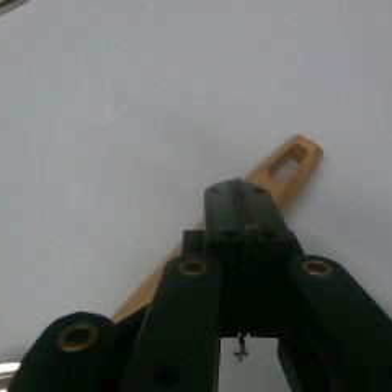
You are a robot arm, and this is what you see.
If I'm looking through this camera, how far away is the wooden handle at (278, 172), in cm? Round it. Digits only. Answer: 15
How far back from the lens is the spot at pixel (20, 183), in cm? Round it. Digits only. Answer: 17
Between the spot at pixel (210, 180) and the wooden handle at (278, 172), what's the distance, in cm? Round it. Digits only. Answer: 3
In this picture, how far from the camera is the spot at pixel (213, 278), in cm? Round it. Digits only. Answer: 7
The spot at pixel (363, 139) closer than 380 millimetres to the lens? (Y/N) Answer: Y
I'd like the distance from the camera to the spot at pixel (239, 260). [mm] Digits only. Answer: 79
